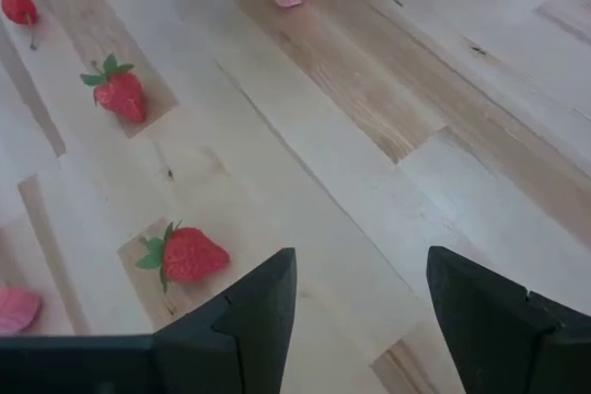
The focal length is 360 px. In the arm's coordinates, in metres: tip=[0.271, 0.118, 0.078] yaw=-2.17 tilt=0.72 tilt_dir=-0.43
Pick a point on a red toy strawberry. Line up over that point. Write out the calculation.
Red toy strawberry: at (117, 93)
Going straight down, the gripper lands at: (374, 291)
Offset right in the picture ≈ -0.177 m
Offset up in the picture ≈ 0.137 m
Picture right, in the arm's axes = (cos(yaw), sin(yaw)) = (cos(-2.17), sin(-2.17)) = (-0.564, -0.826)
Picture up, in the arm's axes = (-sin(yaw), cos(yaw)) = (0.826, -0.564)
Move = offset right * picture right + offset up * picture up = -0.177 * (-0.564, -0.826) + 0.137 * (0.826, -0.564) = (0.213, 0.069) m
Target = tip + move = (0.271, 0.118) + (0.213, 0.069) = (0.484, 0.187) m
Distance to move = sqrt(0.213^2 + 0.069^2) = 0.224 m
Lined up already (within 0.02 m)? 0.224 >= 0.02, so no
